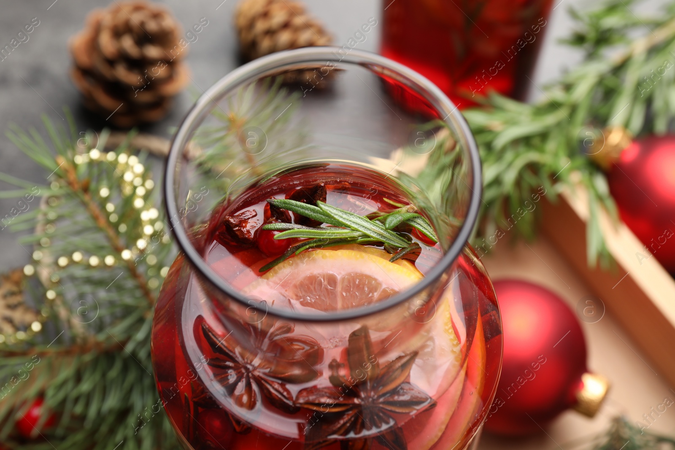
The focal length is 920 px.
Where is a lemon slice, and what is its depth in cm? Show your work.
Pixel: (334, 279)
Edges: (242, 290), (420, 274)
Apparent size = √((420 - 242)² + (290 - 274)²) = 179 px
Real size ≈ 4.1 cm
Distance from the camera = focal length · real size / apparent size = 920 · 4.1 / 179 = 21.1 cm
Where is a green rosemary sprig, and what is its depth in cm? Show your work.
Pixel: (349, 229)
Edges: (263, 227), (435, 233)
Apparent size = √((435 - 263)² + (233 - 227)²) = 172 px
Real size ≈ 4.1 cm
Distance from the camera = focal length · real size / apparent size = 920 · 4.1 / 172 = 21.9 cm
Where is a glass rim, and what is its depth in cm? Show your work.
Pixel: (276, 65)
Edges: (166, 160), (482, 184)
Apparent size = √((482 - 166)² + (184 - 160)²) = 317 px
Real size ≈ 6.9 cm
Distance from the camera = focal length · real size / apparent size = 920 · 6.9 / 317 = 20.0 cm
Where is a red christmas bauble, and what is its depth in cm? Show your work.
Pixel: (539, 361)
Edges: (535, 285), (541, 428)
Apparent size = √((541 - 535)² + (428 - 285)²) = 143 px
Real size ≈ 4.7 cm
Distance from the camera = focal length · real size / apparent size = 920 · 4.7 / 143 = 30.2 cm
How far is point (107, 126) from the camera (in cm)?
43.8
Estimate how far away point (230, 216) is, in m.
0.226
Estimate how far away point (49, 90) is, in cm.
44.4
